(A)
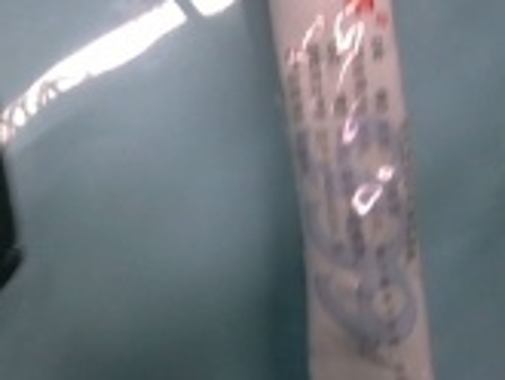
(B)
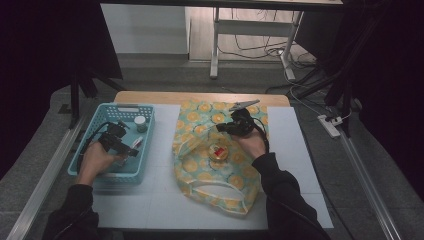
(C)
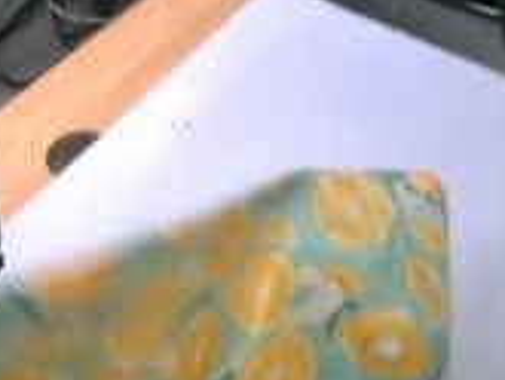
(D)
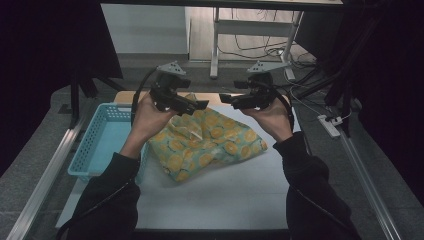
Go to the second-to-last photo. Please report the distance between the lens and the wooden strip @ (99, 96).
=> 0.539 m
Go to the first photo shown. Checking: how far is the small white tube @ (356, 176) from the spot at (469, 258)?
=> 0.035 m
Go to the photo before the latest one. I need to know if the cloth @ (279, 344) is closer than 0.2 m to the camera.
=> no
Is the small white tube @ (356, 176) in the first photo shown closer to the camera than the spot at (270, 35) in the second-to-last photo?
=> yes
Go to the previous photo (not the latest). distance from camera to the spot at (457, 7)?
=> 1.541 m
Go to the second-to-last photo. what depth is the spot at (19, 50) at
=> 1.488 m
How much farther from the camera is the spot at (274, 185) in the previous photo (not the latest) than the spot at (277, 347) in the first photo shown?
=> 0.293 m
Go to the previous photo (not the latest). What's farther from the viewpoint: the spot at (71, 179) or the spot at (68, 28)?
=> the spot at (68, 28)
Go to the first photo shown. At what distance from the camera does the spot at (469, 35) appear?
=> 0.114 m
